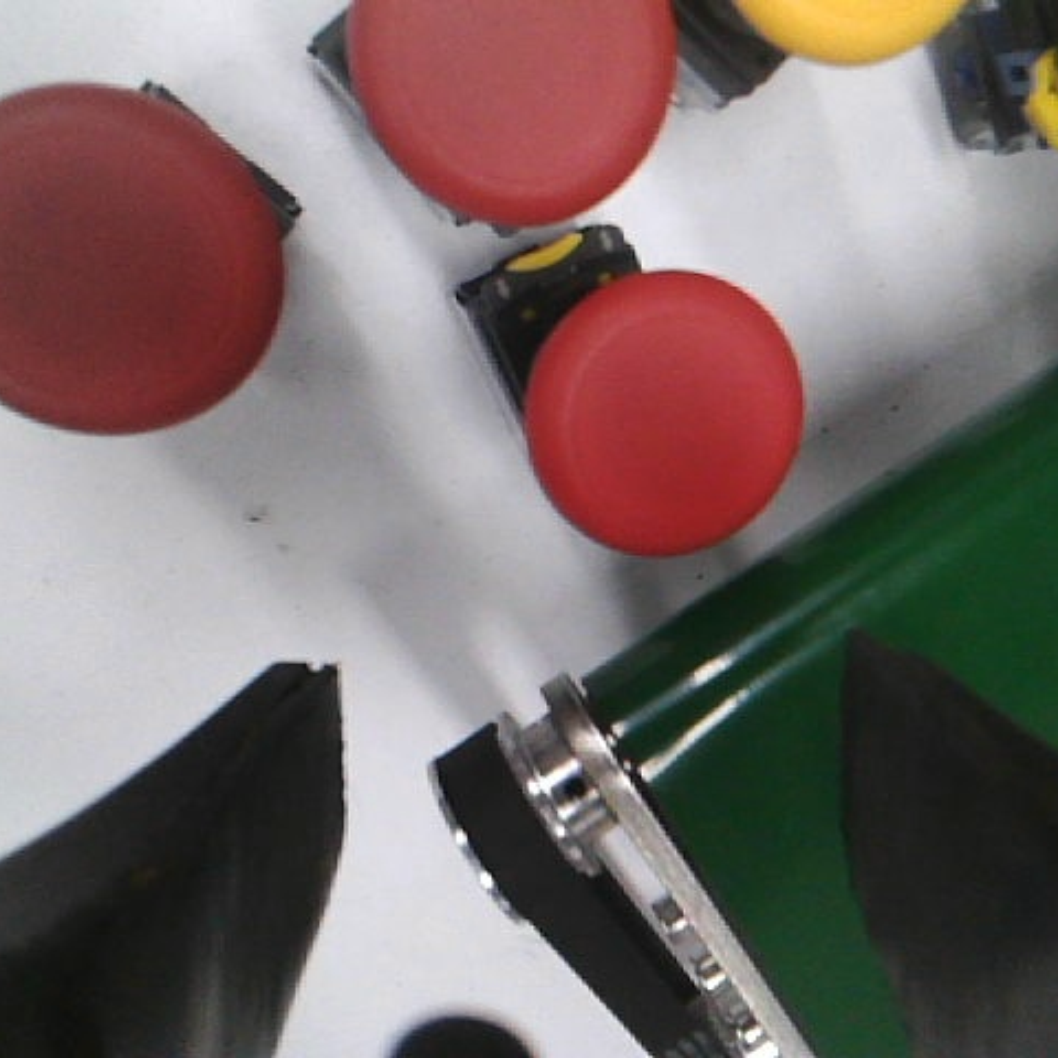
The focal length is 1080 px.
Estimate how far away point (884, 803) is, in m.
0.11
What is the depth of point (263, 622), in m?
0.21
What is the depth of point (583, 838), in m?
0.16
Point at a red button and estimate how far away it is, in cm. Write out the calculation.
Location: (95, 263)
Endpoints: (95, 87), (95, 430)
Size in the image = 430 - 87 = 343 px
Actual size ≈ 3.7 cm
Depth = focal length * actual size / size in the image = 1080 * 3.7 / 343 = 11.7 cm
